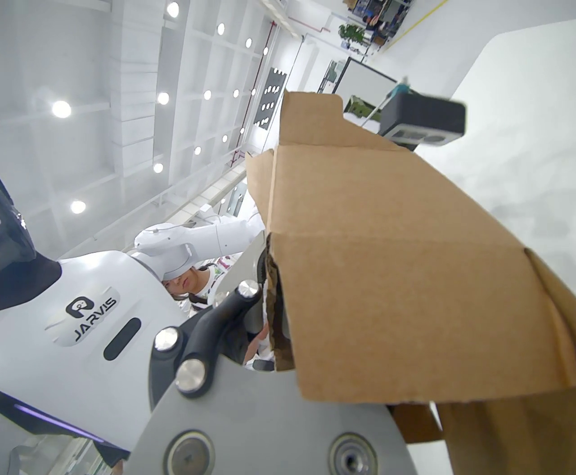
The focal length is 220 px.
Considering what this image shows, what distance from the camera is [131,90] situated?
3696mm

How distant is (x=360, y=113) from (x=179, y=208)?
6011mm

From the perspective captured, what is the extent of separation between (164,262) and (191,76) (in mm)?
5369

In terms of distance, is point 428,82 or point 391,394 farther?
point 428,82

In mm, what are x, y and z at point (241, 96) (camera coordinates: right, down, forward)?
(-1191, -3699, 6178)

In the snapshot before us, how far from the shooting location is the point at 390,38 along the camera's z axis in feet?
11.092

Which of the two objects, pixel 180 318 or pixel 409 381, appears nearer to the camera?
pixel 409 381

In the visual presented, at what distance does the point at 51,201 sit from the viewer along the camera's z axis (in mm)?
3296

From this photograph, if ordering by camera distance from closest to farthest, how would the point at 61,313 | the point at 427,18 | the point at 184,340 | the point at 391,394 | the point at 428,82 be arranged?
1. the point at 391,394
2. the point at 184,340
3. the point at 61,313
4. the point at 428,82
5. the point at 427,18

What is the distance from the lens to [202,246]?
56.7 centimetres

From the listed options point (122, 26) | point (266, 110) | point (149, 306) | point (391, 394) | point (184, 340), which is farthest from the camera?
point (266, 110)

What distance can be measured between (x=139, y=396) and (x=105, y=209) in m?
5.202

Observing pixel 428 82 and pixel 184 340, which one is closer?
pixel 184 340

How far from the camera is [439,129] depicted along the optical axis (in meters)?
0.173

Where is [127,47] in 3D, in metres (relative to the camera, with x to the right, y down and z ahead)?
(-2.538, -2.877, 3.255)

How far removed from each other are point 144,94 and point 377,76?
446.6 centimetres

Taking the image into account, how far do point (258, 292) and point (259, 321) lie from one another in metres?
0.013

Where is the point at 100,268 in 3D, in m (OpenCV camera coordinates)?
(-0.329, 0.083, 0.369)

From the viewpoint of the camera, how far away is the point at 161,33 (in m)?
3.686

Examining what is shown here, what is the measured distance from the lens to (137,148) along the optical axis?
4.323m

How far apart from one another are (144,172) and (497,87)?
5.638 metres

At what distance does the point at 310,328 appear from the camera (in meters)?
0.049

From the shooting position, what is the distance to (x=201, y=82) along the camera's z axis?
4.678 meters
